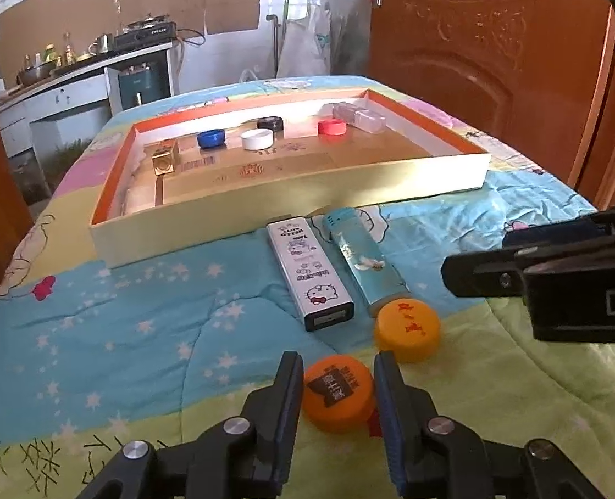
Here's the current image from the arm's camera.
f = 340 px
Operator: Of the point at (x=382, y=405) and the point at (x=367, y=218), which is a longer way from the camera?
Robot: The point at (x=367, y=218)
Operator: the depth at the tray at (x=287, y=210) (inches)?
Robot: Approx. 8.5 in
Operator: 20 in: is the point at (x=205, y=269) farther than that from the camera?
Robot: No
Operator: Which object, the point at (x=452, y=159) or the point at (x=215, y=27), has more distance to the camera?
Robot: The point at (x=215, y=27)
Operator: what is distance of the point at (x=209, y=256) to the camera
Answer in inches.
Robot: Approx. 7.8 in
Operator: Check: the point at (x=98, y=359) nearer than 2.5 in to camera?
Robot: No
Operator: Tell me the distance between the tray at (x=287, y=210) and the point at (x=209, y=256). Answer in inches.
Robot: Approx. 2.2 in
